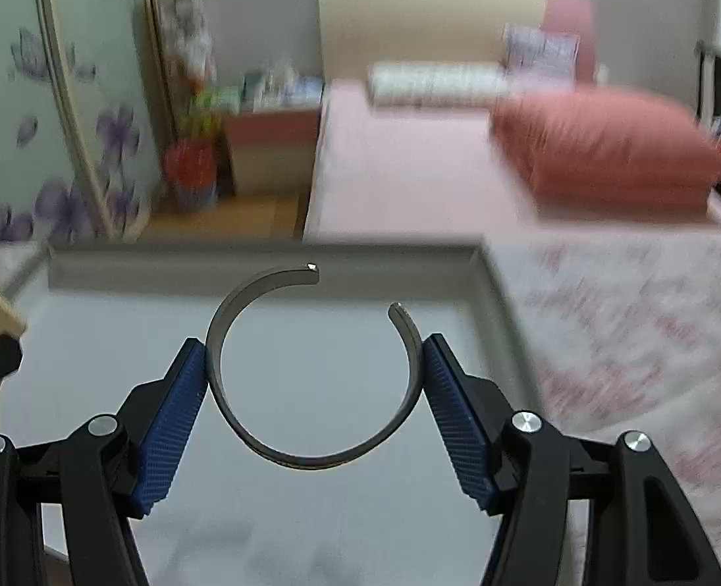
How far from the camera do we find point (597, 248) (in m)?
0.291

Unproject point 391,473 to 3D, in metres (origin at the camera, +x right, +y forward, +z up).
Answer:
(0.015, 0.166, -0.080)

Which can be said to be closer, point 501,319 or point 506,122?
point 501,319

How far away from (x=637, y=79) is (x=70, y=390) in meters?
2.748

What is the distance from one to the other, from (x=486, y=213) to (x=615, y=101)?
0.561 metres

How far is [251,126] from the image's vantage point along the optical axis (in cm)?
166.7

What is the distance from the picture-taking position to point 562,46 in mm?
1582

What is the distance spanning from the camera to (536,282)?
0.261 metres

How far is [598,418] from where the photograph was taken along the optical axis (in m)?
0.179

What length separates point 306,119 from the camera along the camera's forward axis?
1647 millimetres

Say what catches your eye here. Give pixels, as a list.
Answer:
- open silver cuff bangle [317, 445]

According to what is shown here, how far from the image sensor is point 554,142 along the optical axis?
2.819 feet

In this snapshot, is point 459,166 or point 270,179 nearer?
point 459,166

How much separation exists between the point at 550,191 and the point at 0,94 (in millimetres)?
1618

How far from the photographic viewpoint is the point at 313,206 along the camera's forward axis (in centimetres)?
98.1

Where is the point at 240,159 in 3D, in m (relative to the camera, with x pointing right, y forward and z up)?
(-0.557, 1.771, 0.622)

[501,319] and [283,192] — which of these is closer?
[501,319]

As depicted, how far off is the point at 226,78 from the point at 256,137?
46.5cm
